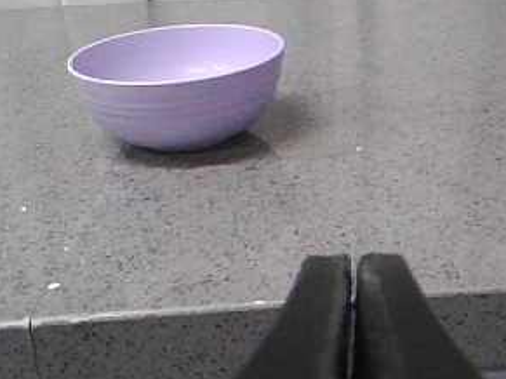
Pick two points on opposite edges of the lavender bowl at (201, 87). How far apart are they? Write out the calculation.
True size ≈ 11.4 cm
Edge pixels: (79, 87), (275, 87)
Size in the image = 275 - 79 = 196 px
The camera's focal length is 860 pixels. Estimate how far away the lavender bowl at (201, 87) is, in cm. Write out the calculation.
Distance = focal length * true size / size in the image = 860 * 11.4 / 196 = 50.0 cm
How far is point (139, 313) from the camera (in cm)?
36.9
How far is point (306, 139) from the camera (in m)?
0.548
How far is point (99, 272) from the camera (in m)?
0.403
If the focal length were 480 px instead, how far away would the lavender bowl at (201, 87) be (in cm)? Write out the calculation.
Distance = focal length * true size / size in the image = 480 * 11.4 / 196 = 27.9 cm
